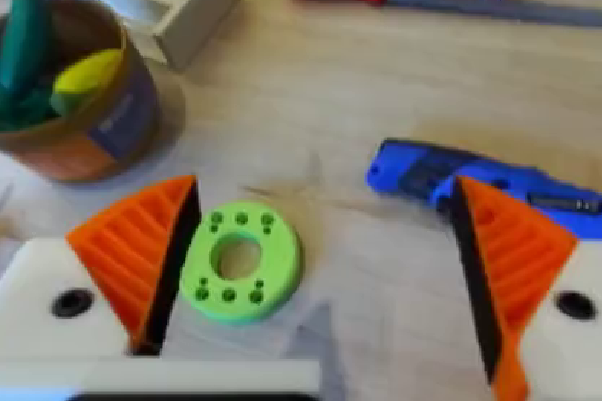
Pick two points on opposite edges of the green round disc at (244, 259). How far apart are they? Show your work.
Real size ~ 8.6 cm
Edges: (226, 321), (261, 205)
Size in the image = sqrt((261 - 226)**2 + (321 - 205)**2) = 121 px
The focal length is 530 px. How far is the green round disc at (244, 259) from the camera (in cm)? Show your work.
Depth = focal length * real size / size in the image = 530 * 8.6 / 121 = 37.7 cm
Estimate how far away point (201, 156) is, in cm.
44.5
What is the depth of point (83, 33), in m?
0.436
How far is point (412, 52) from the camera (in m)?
0.471
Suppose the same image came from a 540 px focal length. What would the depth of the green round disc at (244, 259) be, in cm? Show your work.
Depth = focal length * real size / size in the image = 540 * 8.6 / 121 = 38.4 cm
